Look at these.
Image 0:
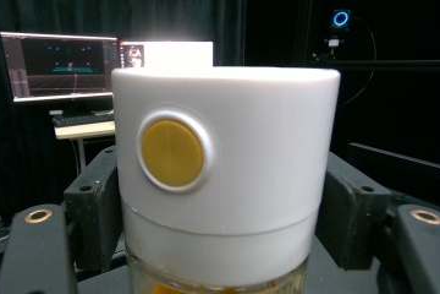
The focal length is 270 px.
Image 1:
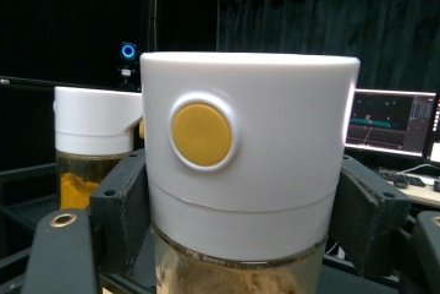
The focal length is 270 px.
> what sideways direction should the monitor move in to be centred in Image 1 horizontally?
Left.
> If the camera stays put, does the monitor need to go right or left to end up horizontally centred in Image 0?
Right.
